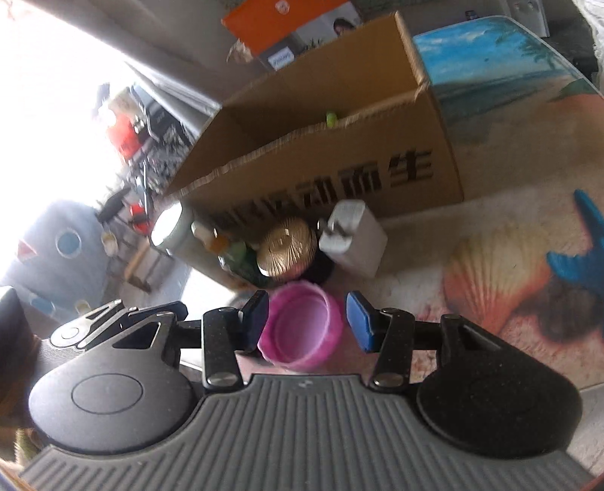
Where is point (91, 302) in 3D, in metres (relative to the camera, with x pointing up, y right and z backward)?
(-0.574, -1.720, -1.735)

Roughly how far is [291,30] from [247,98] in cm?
73.4

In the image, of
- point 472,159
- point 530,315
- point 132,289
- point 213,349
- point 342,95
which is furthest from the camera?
point 132,289

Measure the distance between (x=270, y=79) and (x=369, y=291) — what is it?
1.087ft

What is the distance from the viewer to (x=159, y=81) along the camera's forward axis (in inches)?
45.18

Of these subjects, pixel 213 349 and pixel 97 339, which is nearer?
pixel 213 349

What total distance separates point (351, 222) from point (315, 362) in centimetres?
11.0

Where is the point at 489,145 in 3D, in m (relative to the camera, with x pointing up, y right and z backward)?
(0.084, 0.179, -0.225)

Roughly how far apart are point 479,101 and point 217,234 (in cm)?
32.5

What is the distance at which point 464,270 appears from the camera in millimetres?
184

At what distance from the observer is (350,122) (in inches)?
6.65

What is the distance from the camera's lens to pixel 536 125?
19.7 cm

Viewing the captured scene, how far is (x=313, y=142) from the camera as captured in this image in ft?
0.62

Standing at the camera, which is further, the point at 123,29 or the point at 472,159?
the point at 123,29

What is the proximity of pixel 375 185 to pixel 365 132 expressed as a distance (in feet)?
0.18

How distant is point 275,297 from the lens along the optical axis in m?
0.24

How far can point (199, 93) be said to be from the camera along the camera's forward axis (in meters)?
1.22

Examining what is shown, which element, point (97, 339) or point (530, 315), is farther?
point (97, 339)

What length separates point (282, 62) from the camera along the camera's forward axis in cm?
101.0

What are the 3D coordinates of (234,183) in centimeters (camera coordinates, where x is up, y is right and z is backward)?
(4.3, -6.3, -24.4)

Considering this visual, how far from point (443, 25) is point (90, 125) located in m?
2.73

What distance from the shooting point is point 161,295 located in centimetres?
144.9

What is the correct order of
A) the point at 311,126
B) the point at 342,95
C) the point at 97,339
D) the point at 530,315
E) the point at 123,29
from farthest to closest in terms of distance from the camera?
1. the point at 123,29
2. the point at 311,126
3. the point at 342,95
4. the point at 97,339
5. the point at 530,315
